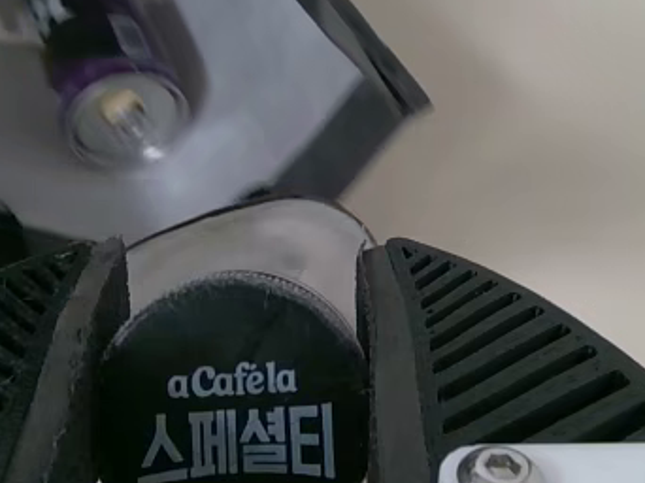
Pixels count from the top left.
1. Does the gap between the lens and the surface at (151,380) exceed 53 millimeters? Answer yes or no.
Yes.
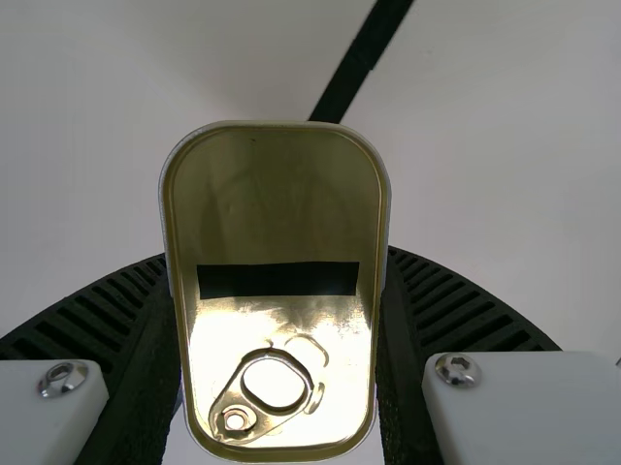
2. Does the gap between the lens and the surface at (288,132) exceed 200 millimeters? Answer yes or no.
No.
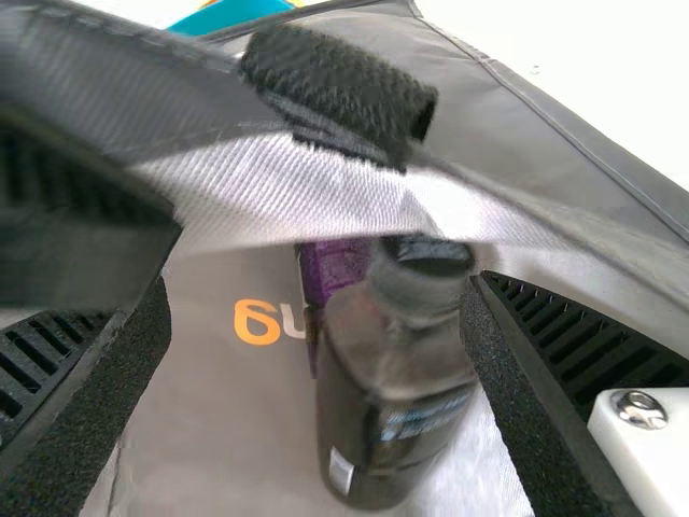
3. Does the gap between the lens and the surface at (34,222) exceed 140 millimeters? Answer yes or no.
No.
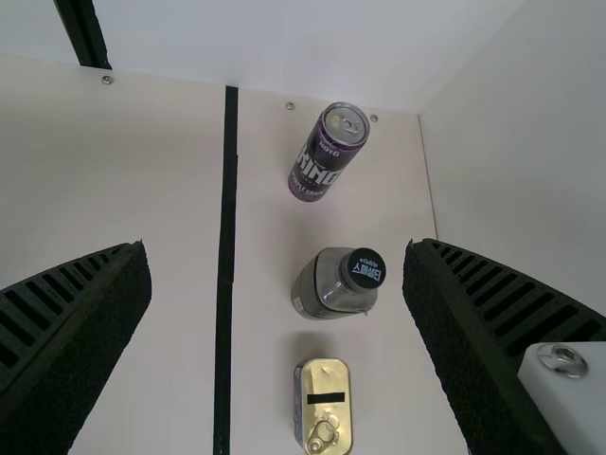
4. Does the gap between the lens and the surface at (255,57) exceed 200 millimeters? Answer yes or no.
Yes.
